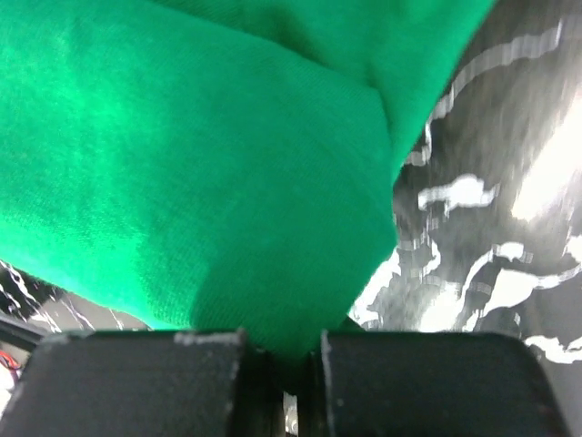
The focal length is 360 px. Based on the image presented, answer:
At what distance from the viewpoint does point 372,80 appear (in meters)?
0.093

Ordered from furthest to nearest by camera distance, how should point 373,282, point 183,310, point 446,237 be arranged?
1. point 373,282
2. point 446,237
3. point 183,310

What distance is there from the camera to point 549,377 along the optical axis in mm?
161

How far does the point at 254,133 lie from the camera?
3.41 inches

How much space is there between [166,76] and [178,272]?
49 mm

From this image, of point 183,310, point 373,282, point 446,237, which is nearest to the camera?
point 183,310

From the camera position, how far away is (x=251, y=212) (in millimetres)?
84

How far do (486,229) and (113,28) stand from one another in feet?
0.418

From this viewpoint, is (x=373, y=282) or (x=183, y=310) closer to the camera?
(x=183, y=310)

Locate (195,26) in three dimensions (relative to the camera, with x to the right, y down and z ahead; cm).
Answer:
(-2.5, -4.9, 8.9)

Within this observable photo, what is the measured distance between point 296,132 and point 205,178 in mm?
25

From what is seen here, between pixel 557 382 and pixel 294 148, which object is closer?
pixel 294 148

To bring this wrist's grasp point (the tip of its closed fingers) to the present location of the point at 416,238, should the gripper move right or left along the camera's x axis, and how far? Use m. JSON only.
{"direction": "right", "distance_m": 0.047}

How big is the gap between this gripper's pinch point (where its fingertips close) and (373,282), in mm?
38

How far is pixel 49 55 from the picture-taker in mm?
92

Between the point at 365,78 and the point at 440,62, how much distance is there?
19 millimetres

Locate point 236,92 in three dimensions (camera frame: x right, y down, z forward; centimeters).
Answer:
(-1.4, -3.2, 8.8)

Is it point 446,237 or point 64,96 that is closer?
point 64,96

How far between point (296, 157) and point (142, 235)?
0.041m

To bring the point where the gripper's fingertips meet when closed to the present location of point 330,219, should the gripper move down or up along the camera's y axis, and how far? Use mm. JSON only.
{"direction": "up", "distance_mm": 20}

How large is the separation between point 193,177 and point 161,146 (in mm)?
12

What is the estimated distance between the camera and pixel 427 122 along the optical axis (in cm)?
10.4

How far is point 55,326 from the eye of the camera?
330 mm

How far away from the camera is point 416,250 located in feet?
0.449

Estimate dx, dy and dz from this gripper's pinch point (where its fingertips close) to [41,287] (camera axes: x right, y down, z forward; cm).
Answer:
(-19.9, 3.2, 13.0)

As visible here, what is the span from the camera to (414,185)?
4.69 inches

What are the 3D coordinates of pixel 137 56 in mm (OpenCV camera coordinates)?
(-39, -42, 89)
